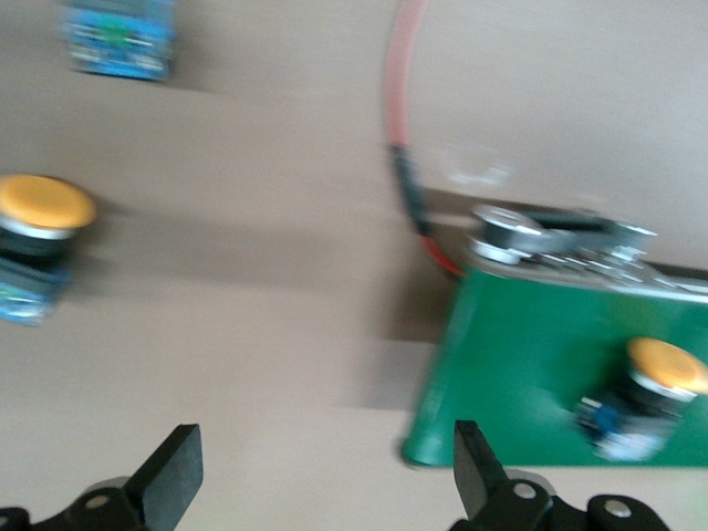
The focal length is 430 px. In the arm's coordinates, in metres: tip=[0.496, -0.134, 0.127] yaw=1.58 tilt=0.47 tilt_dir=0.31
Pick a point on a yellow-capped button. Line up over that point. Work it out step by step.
Yellow-capped button: pixel (40, 201)
Spot straight below the gripper: (309, 262)
Gap right in the image ≈ -0.132 m
Gap up in the image ≈ 0.060 m
Image right, in the arm's axes = (cos(yaw), sin(yaw)) = (cos(1.58), sin(1.58)) = (-0.009, 1.000)
Image up, in the arm's axes = (-sin(yaw), cos(yaw)) = (-1.000, -0.009)
Move = gap right * image right + gap up * image up = -0.132 * (-0.009, 1.000) + 0.060 * (-1.000, -0.009) = (-0.059, -0.133) m
Target = tip + move = (0.496, -0.134) + (-0.059, -0.133) = (0.437, -0.267) m
Length of the move = sqrt((-0.059)^2 + (-0.133)^2) = 0.145 m
Lined up already (within 0.02 m)? 0.145 >= 0.02, so no
